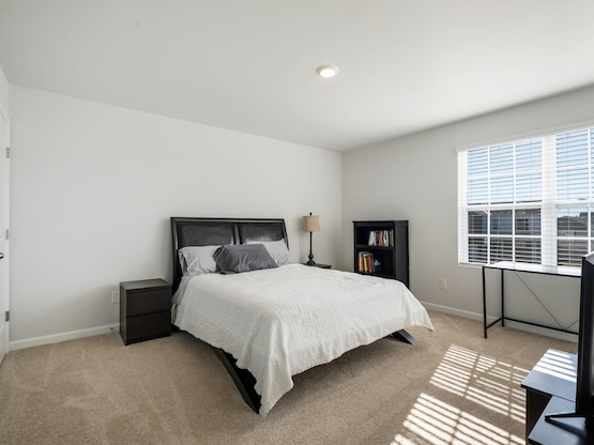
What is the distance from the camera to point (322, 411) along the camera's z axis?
2.02m

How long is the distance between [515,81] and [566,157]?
1046mm

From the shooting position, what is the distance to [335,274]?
3532 millimetres

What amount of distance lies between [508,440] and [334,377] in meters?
1.14

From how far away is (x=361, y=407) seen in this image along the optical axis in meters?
2.05

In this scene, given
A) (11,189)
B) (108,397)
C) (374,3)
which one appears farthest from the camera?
(11,189)

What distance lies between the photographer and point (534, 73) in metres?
2.66

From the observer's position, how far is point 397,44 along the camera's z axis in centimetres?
229

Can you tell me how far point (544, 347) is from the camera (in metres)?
2.93

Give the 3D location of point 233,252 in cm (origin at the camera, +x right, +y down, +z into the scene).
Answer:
(-72, 35, 380)

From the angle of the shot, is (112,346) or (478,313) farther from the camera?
(478,313)

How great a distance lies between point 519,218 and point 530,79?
151 cm

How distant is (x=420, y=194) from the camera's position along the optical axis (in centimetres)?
438

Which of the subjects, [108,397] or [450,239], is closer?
[108,397]

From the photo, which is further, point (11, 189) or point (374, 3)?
point (11, 189)

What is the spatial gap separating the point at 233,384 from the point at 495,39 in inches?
120

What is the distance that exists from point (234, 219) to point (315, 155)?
72.6 inches

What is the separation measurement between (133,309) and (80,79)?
215cm

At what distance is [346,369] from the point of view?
256 centimetres

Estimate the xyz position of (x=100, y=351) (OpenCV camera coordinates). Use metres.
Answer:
(-1.78, 1.17, 3.05)

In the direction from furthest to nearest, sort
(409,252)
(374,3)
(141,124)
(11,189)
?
(409,252), (141,124), (11,189), (374,3)

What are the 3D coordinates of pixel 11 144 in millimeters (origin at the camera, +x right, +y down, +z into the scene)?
(-2589, -705, 3101)

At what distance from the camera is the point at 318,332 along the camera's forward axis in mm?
2267
